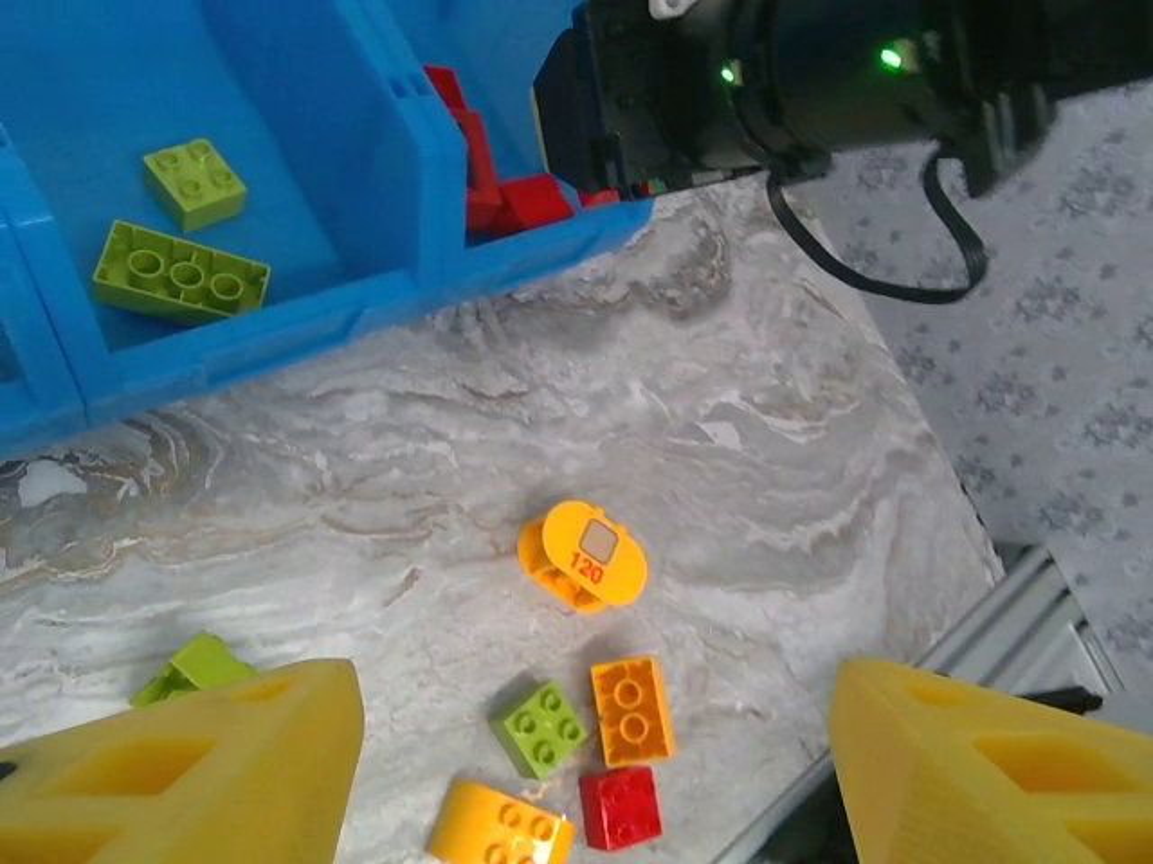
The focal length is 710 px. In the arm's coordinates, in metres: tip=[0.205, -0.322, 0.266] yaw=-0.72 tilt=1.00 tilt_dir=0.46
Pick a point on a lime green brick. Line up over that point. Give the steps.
Lime green brick: pixel (157, 274)
Spot straight below the gripper: (285, 744)
Error right in the picture ≈ -0.089 m
Error up in the picture ≈ 0.183 m
Picture right, in the arm's axes = (cos(yaw), sin(yaw)) = (cos(-0.72), sin(-0.72)) = (0.752, -0.659)
Picture up, in the arm's axes = (-sin(yaw), cos(yaw)) = (0.659, 0.752)
Move = error right × picture right + error up × picture up = -0.089 × (0.752, -0.659) + 0.183 × (0.659, 0.752) = (0.054, 0.196) m
New position = tip + move = (0.205, -0.322) + (0.054, 0.196) = (0.259, -0.126) m
Length of the move = √(0.054² + 0.196²) = 0.203 m
Lined up to begin with (within 0.02 m)? 0.203 ≥ 0.02, so no
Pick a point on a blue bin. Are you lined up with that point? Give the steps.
Blue bin: pixel (314, 98)
Spot straight below the gripper: (285, 744)
Error right in the picture ≈ -0.047 m (measured in the arm's xy plane; from this camera angle, the point appears right of the landing spot)
Error up in the picture ≈ 0.274 m
Picture right, in the arm's axes = (cos(yaw), sin(yaw)) = (cos(-0.72), sin(-0.72)) = (0.752, -0.659)
Picture up, in the arm's axes = (-sin(yaw), cos(yaw)) = (0.659, 0.752)
Move = error right × picture right + error up × picture up = -0.047 × (0.752, -0.659) + 0.274 × (0.659, 0.752) = (0.145, 0.237) m
New position = tip + move = (0.205, -0.322) + (0.145, 0.237) = (0.350, -0.085) m
Length of the move = √(0.145² + 0.237²) = 0.278 m
Lined up (within 0.02 m)? 0.278 ≥ 0.02, so no
